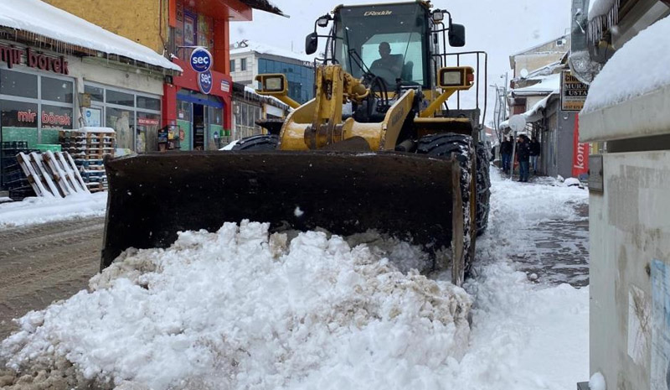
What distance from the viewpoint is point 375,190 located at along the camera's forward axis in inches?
172

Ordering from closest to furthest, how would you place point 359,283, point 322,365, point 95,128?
point 322,365 < point 359,283 < point 95,128

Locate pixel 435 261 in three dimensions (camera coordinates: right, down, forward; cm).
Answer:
(71, 47, 432)

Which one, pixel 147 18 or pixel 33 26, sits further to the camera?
pixel 147 18

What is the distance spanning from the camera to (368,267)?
3783 mm

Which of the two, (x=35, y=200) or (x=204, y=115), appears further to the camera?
(x=204, y=115)

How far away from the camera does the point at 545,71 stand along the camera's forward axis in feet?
120

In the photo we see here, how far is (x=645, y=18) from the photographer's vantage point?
635 cm

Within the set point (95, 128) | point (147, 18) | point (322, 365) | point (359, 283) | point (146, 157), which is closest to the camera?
point (322, 365)

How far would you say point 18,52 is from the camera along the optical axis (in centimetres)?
1223

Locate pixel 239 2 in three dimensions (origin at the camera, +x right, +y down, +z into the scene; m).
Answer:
(-3.38, -6.83, 21.81)

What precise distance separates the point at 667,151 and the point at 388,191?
3.13 m

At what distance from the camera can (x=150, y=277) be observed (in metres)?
3.75

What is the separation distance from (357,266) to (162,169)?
1.64m

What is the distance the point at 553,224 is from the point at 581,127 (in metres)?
7.58

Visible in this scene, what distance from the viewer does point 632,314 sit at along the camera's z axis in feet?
4.79

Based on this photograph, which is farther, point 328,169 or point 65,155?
point 65,155

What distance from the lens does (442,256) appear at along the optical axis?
4.32 meters

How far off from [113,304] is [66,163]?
10229 millimetres

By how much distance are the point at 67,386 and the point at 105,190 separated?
38.4 ft

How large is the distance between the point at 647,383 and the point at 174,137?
18.2m

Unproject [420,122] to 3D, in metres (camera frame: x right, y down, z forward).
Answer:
(0.79, -0.68, 5.69)

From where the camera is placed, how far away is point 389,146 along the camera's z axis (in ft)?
16.0
